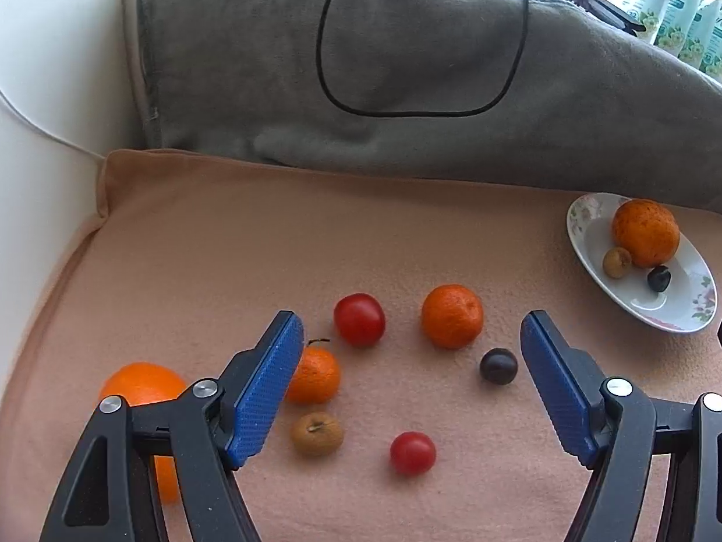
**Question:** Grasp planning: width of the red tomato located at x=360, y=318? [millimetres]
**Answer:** 32 millimetres

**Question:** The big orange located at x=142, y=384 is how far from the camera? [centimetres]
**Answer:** 11.8 centimetres

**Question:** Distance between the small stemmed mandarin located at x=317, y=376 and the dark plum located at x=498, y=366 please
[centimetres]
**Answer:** 10.5 centimetres

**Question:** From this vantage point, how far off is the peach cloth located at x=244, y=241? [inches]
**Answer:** 10.1 inches

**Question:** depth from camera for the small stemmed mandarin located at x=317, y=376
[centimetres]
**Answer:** 16.5 centimetres

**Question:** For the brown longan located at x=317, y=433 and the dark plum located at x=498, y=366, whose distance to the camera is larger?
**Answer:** The dark plum

